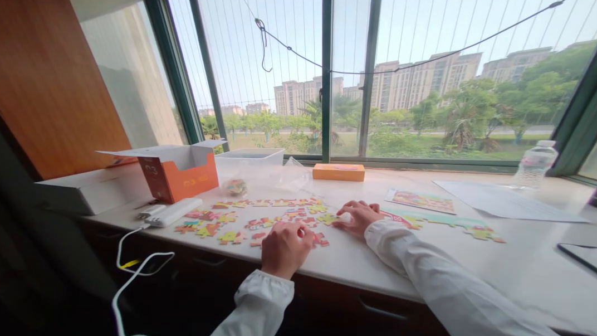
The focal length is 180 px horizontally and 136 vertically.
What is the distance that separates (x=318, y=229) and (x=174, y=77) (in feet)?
4.42

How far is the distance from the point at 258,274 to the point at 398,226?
0.28 metres

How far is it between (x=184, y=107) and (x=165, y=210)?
0.94 metres

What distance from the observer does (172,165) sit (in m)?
0.57

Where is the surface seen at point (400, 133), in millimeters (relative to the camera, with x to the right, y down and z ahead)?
(3107, -1377, 5396)

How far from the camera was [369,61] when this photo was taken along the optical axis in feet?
2.58

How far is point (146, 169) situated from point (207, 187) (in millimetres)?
226

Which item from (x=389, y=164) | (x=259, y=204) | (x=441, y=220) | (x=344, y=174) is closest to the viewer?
(x=441, y=220)

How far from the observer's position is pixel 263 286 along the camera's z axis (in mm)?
282

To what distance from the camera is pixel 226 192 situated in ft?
2.27

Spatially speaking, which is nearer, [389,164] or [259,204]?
[259,204]

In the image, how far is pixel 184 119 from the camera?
3.717ft

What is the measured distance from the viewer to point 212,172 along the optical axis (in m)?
0.74

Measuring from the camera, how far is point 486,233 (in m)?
0.42

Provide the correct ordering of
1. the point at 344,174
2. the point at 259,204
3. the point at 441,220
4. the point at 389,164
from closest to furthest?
the point at 441,220
the point at 259,204
the point at 344,174
the point at 389,164

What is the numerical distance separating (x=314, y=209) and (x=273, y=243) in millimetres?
230

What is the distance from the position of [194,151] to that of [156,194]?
253 millimetres

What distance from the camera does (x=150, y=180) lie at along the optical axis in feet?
2.02

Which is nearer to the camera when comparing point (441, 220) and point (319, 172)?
point (441, 220)

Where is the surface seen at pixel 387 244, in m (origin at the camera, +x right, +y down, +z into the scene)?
(0.166, 0.191, 0.342)

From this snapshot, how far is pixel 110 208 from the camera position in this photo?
1.978 feet

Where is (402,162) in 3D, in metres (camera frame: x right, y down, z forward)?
(0.560, -0.043, 0.959)
